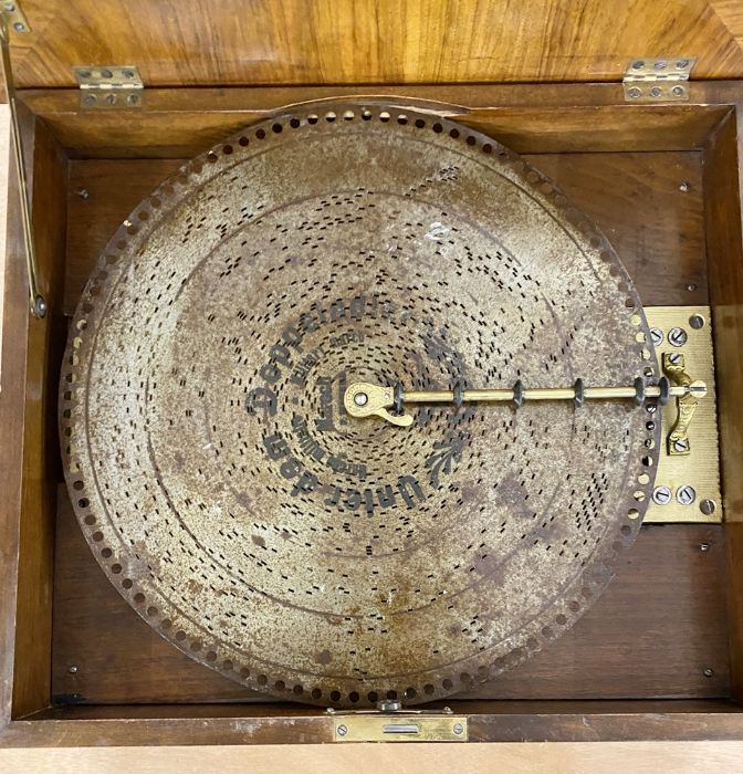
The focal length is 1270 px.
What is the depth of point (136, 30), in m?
0.81
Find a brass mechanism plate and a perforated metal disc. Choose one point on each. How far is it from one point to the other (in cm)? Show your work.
Brass mechanism plate: pixel (702, 463), depth ≈ 87.3 cm
Perforated metal disc: pixel (317, 480), depth ≈ 85.1 cm
Difference in the image plane ≈ 26.4 cm
Depth difference = 87.3 − 85.1 = 2.2 cm
Distance = √(difference in the image plane² + depth difference²) = √(26.4² + 2.2²) = 26.5 cm
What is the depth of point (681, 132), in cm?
87.7
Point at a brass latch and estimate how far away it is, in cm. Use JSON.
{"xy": [398, 724], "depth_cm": 79.3}
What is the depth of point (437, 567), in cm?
84.1
